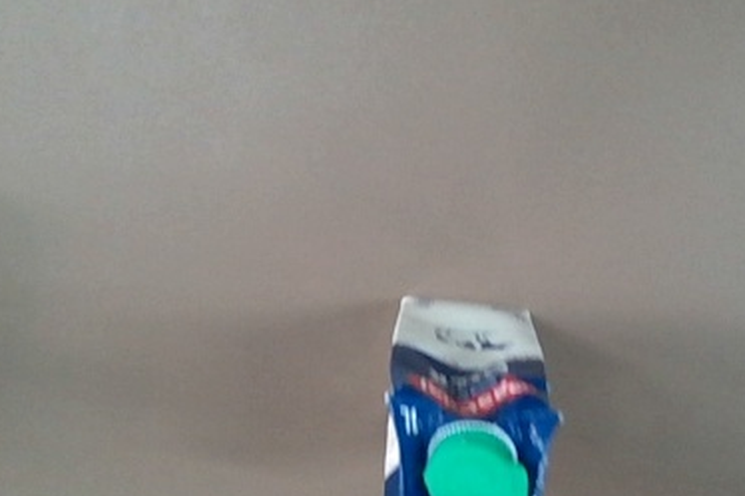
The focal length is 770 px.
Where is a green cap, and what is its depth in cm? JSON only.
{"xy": [477, 481], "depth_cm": 26.5}
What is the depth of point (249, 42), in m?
0.43
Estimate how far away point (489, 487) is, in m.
0.27
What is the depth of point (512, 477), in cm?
26.2
